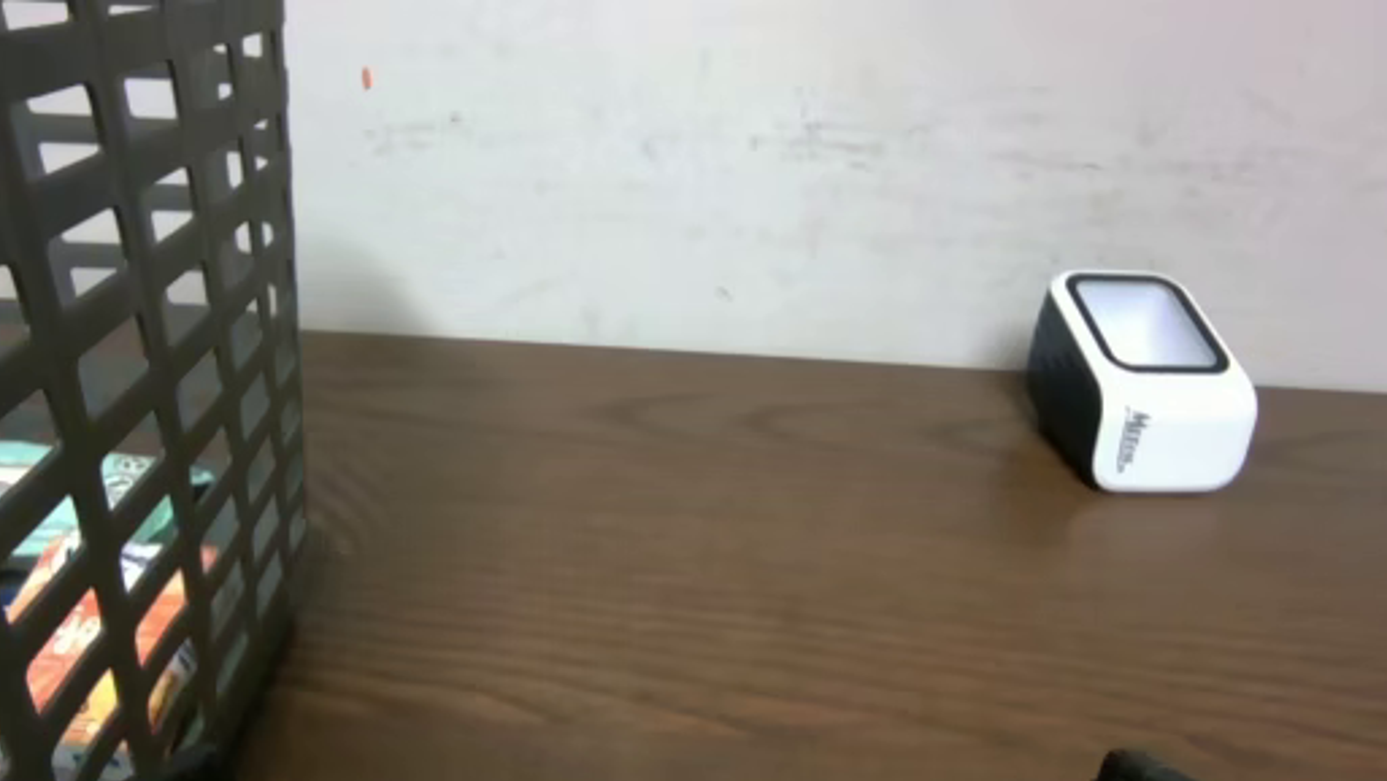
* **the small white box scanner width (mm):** 120
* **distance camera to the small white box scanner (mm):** 450
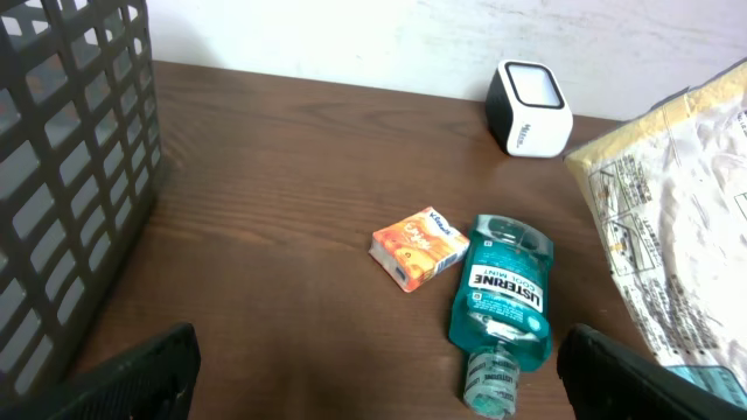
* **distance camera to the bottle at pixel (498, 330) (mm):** 256
